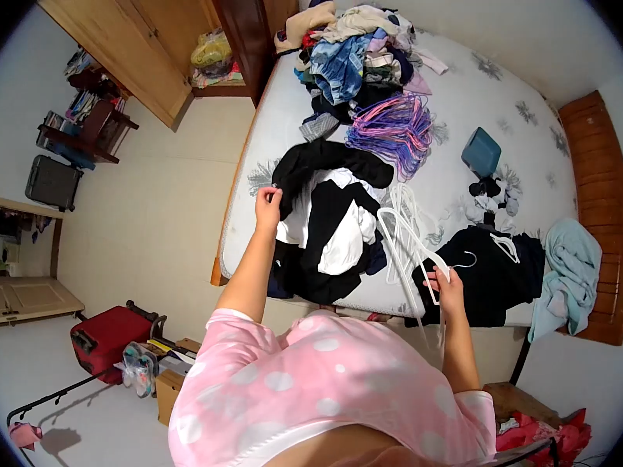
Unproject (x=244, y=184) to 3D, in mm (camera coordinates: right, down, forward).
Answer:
(-280, -208, 965)

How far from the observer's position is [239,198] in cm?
95.8

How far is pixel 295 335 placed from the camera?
44.1 centimetres

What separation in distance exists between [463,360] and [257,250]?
50.7 cm

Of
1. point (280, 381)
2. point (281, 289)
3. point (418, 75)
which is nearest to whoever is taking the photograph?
point (280, 381)

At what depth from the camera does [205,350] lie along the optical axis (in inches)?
11.30

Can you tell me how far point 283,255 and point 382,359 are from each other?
0.578 metres

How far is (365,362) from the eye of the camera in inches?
11.11

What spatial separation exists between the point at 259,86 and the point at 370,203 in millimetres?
814

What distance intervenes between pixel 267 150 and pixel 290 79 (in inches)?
15.93

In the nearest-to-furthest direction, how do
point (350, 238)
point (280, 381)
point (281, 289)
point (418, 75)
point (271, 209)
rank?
point (280, 381)
point (271, 209)
point (350, 238)
point (281, 289)
point (418, 75)

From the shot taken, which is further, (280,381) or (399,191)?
(399,191)

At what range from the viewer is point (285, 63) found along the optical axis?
1.013 m

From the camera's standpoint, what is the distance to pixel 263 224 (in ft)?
1.751

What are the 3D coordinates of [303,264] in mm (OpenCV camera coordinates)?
(-29, 106, 825)

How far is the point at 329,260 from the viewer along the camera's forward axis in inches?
30.94

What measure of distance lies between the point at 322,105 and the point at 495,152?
2.894 feet

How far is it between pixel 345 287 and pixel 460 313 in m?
0.493

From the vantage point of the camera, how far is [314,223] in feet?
2.614

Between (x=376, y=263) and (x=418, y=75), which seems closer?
(x=376, y=263)

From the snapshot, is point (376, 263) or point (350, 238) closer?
point (350, 238)

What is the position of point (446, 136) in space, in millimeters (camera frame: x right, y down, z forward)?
(670, -491, 986)

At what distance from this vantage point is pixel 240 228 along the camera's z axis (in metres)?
0.939
